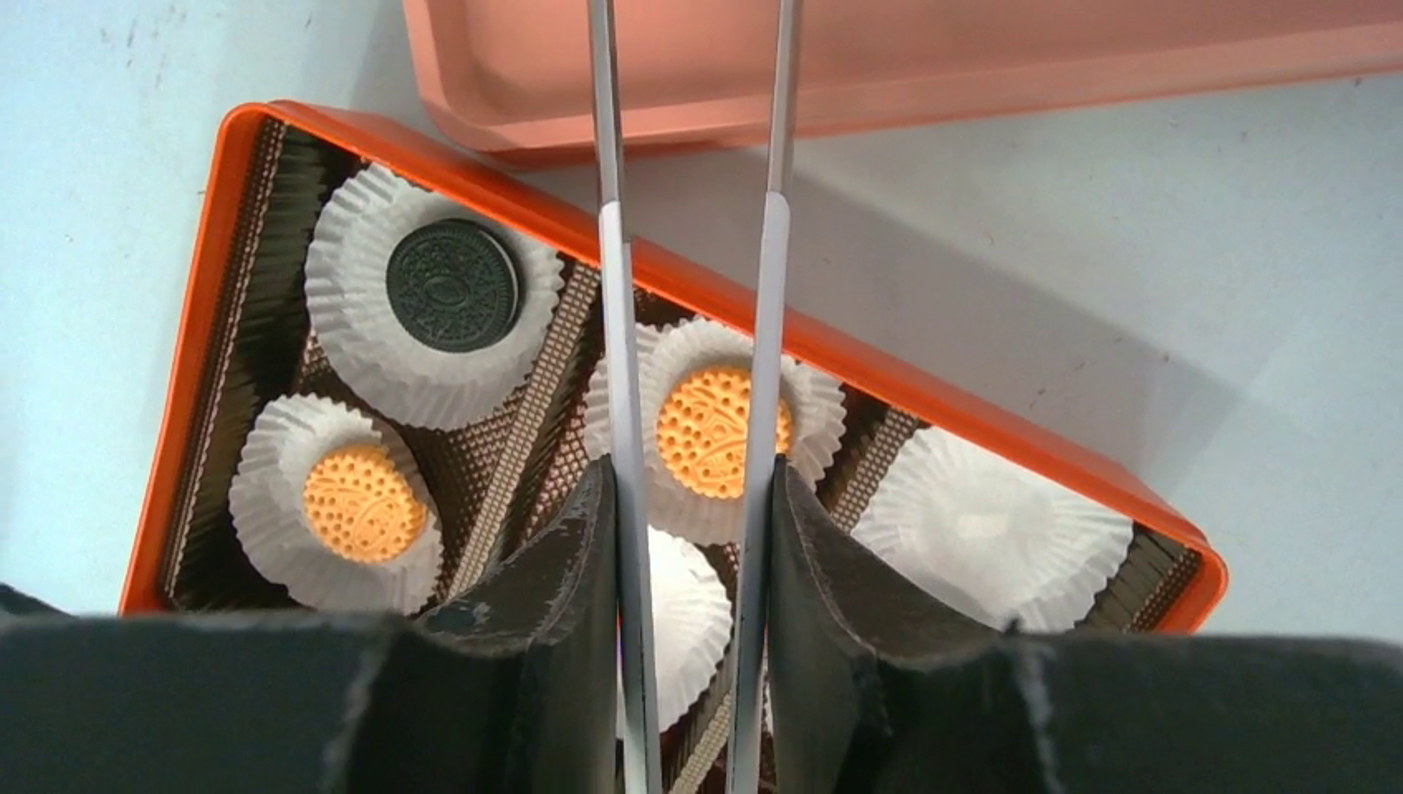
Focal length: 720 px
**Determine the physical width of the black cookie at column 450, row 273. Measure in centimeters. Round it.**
Side to side, the width of the black cookie at column 450, row 273 is about 5 centimeters.

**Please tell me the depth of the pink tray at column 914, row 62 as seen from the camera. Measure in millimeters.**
Relative to the camera, the pink tray at column 914, row 62 sits at a depth of 217 millimeters.

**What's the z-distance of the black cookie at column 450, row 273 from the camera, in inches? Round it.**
The range from the camera to the black cookie at column 450, row 273 is 10 inches.

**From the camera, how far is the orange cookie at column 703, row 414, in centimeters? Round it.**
The orange cookie at column 703, row 414 has a depth from the camera of 25 centimeters.

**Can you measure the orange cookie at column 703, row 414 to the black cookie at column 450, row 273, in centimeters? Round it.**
From the orange cookie at column 703, row 414 to the black cookie at column 450, row 273 it is 10 centimeters.

